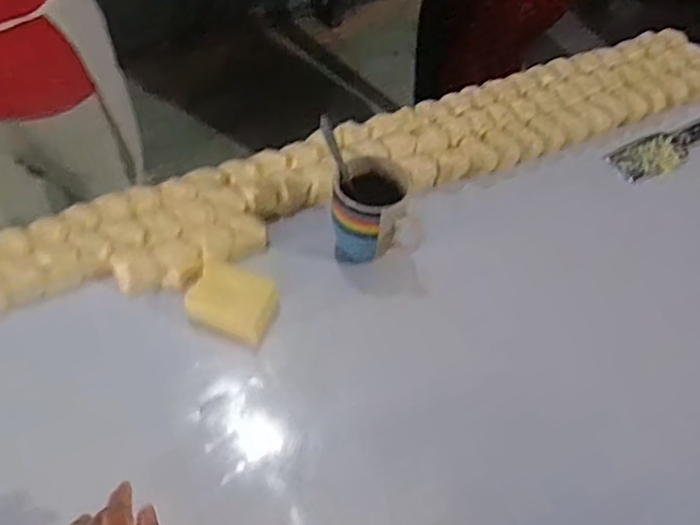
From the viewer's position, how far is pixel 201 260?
2.308 feet

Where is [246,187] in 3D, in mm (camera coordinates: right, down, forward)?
(-127, -88, 760)

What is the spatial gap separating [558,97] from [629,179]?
0.150 m

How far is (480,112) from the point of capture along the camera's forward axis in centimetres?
89.1

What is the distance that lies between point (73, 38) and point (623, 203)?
78.3cm

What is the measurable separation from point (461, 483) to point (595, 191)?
0.449 meters

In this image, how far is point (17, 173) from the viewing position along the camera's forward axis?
1004 mm

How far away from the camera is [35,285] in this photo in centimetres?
67.0

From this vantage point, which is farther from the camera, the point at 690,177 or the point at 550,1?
the point at 550,1

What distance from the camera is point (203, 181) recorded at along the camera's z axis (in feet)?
2.535

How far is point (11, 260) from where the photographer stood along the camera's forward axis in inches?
26.36

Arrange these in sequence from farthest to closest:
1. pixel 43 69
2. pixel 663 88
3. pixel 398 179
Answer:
1. pixel 663 88
2. pixel 43 69
3. pixel 398 179

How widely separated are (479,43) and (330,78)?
0.935 metres

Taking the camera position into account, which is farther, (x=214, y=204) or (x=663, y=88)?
(x=663, y=88)

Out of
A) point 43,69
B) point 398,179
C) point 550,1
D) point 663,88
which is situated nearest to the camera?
point 398,179

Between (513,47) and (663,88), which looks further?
(513,47)

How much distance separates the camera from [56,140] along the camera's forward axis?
1.022 metres

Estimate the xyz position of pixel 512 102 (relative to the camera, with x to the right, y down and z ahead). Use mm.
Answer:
(225, -222, 909)

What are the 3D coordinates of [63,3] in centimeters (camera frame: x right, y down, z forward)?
(-38.4, -34.4, 83.3)

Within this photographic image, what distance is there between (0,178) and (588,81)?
2.984ft

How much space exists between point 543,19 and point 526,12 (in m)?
0.035

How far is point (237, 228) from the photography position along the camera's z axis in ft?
2.385

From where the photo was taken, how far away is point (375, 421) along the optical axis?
0.701 m
